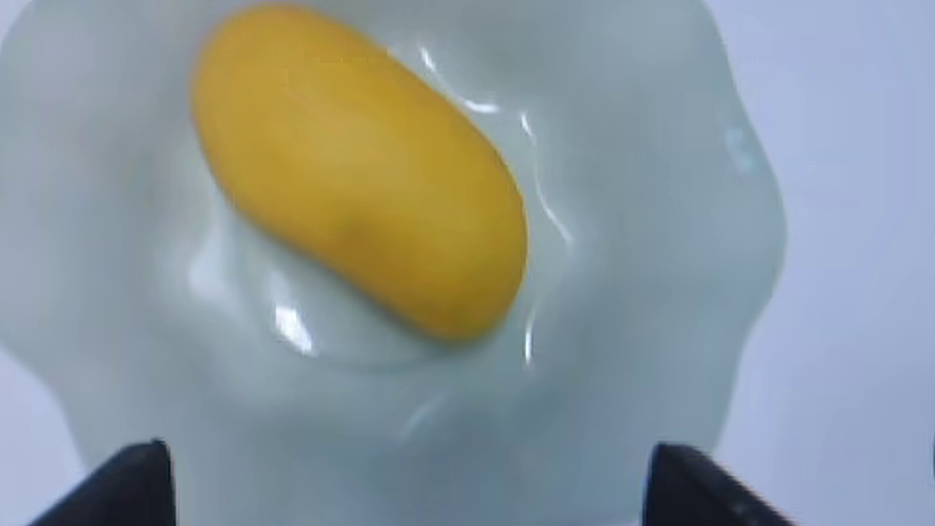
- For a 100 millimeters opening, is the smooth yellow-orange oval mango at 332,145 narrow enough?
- Yes
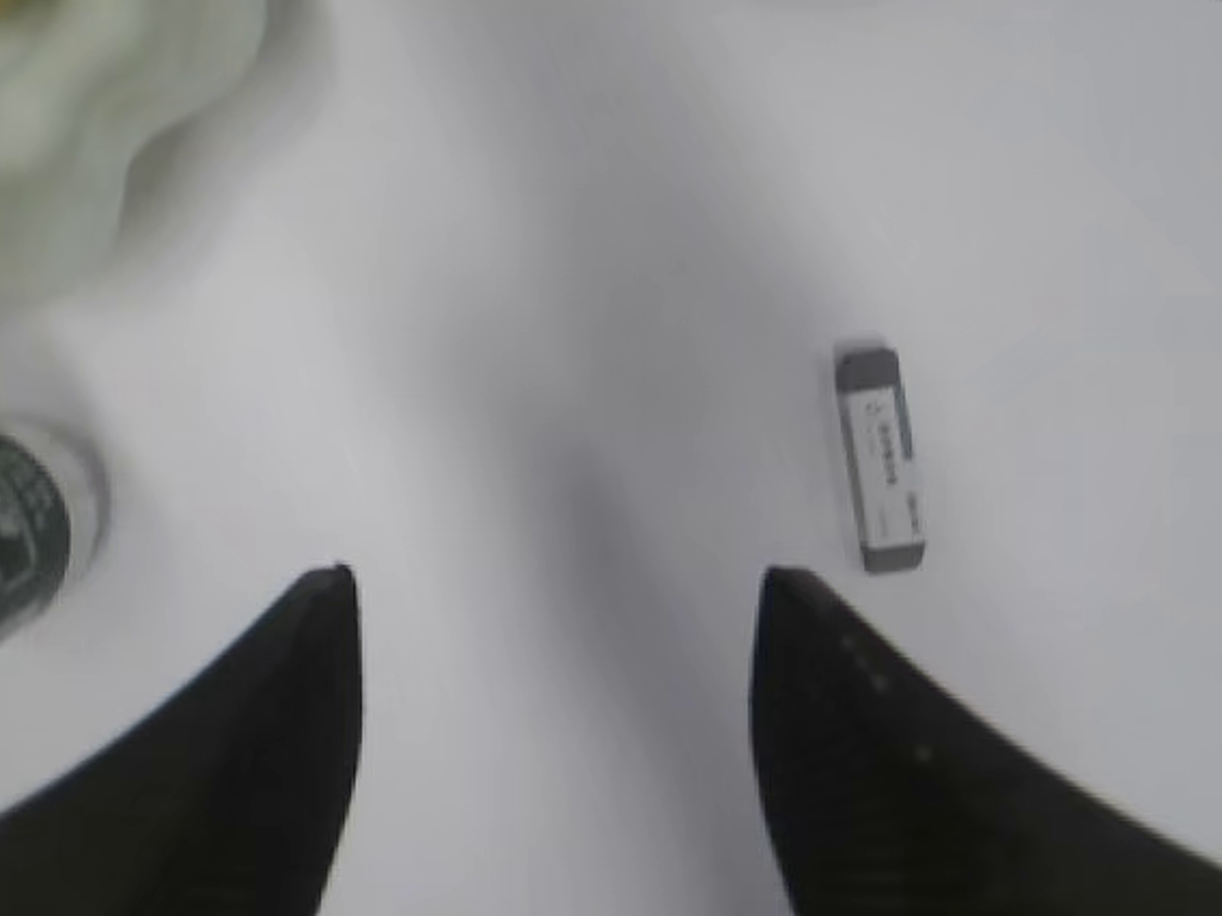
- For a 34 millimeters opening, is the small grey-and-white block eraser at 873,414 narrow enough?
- Yes
